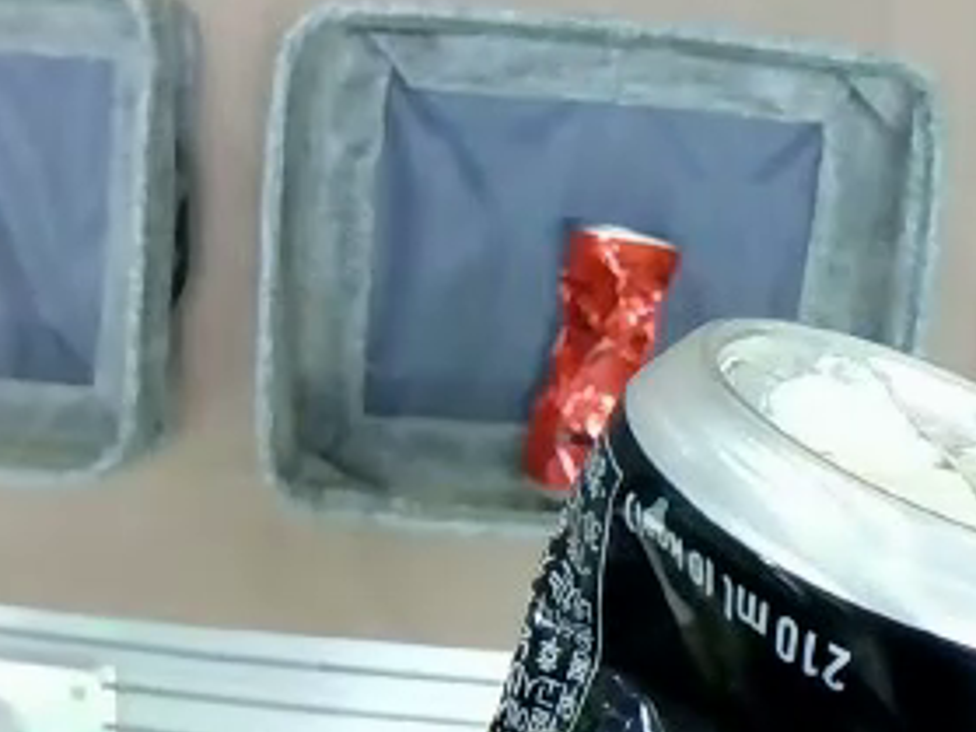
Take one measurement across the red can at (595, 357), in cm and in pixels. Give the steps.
Real size ≈ 12.0 cm
Edges: (560, 492), (628, 231)
Apparent size = sqrt((628 - 560)^2 + (492 - 231)^2) = 270 px
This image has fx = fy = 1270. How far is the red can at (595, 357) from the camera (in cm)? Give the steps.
Distance from the camera = focal length * real size / apparent size = 1270 * 12.0 / 270 = 56.4 cm
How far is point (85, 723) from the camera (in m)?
0.776
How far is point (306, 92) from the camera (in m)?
0.526
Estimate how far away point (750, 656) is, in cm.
9.0
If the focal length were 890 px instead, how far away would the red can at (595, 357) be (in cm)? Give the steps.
Distance from the camera = focal length * real size / apparent size = 890 * 12.0 / 270 = 39.6 cm
